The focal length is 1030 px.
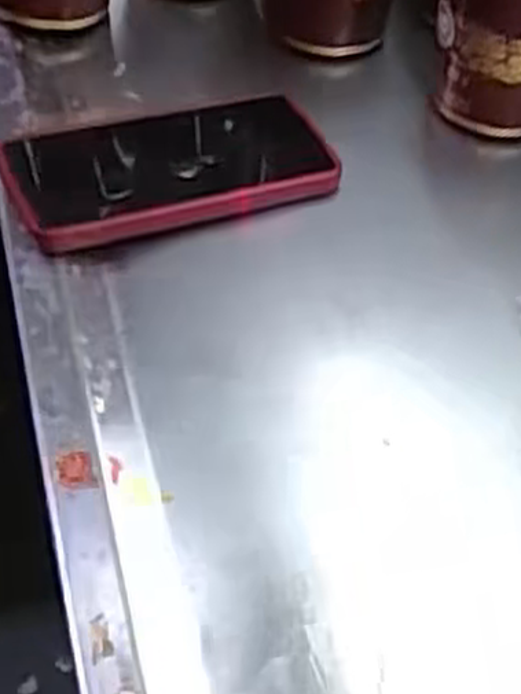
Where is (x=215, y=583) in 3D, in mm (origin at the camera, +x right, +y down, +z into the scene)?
(-18, 94, 403)

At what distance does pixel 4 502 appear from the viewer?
119.2cm

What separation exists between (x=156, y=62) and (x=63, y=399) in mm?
283

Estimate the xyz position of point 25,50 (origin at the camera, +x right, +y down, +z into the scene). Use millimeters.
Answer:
(-139, -176, 666)

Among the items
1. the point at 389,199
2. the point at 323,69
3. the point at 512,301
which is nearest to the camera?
the point at 512,301

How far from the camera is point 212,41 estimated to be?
26.46 inches

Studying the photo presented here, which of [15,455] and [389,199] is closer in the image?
[389,199]

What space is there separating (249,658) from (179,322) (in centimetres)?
18.3

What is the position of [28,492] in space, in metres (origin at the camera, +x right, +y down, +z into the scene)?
(-0.258, 0.166, 1.177)

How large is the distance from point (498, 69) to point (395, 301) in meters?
0.159

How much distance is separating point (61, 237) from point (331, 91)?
0.225 metres

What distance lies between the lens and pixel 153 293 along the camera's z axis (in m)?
0.520

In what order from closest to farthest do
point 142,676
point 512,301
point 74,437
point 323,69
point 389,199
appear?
point 142,676, point 74,437, point 512,301, point 389,199, point 323,69

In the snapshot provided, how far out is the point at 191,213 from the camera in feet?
1.790

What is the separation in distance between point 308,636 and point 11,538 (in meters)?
0.863

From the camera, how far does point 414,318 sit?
1.677ft

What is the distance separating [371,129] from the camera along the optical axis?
0.624 m

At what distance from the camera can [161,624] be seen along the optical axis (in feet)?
1.281

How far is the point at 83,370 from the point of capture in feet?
1.554

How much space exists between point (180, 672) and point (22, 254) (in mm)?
233

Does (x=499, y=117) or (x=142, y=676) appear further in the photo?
(x=499, y=117)

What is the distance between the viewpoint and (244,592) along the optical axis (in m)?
0.400

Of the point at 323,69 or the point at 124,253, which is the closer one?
the point at 124,253
